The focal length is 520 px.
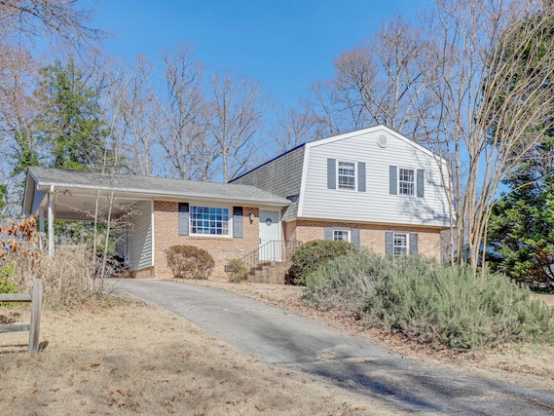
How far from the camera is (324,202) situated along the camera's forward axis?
1917 cm

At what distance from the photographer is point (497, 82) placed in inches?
598

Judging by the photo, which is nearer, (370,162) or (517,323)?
(517,323)

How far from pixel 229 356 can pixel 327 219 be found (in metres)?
12.3

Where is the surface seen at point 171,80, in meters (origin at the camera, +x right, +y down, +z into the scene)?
(-6.54, -7.93, 32.49)

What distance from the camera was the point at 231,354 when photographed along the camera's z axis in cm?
746

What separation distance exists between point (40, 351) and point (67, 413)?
7.28 ft

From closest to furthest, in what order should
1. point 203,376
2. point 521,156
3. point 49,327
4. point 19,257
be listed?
point 203,376 → point 49,327 → point 19,257 → point 521,156

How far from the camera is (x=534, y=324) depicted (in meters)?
9.11

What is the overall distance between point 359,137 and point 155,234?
8.39m

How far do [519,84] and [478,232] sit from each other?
14.1ft

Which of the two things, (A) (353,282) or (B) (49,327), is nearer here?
(B) (49,327)

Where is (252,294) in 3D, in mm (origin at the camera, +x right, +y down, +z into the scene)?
(-619, 2199, 13297)

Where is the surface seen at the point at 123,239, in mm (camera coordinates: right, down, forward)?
(-5902, 1195, 20018)

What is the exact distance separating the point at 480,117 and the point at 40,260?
1163 centimetres

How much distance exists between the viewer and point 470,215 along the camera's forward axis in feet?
45.6

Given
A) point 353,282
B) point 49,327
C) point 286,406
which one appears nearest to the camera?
point 286,406

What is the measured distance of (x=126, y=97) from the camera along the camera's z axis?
28296mm

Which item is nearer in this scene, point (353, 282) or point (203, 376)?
point (203, 376)

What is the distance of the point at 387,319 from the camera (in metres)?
9.53

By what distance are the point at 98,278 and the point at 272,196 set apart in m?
10.4

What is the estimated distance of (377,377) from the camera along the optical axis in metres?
6.69

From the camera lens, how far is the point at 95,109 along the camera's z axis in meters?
25.9
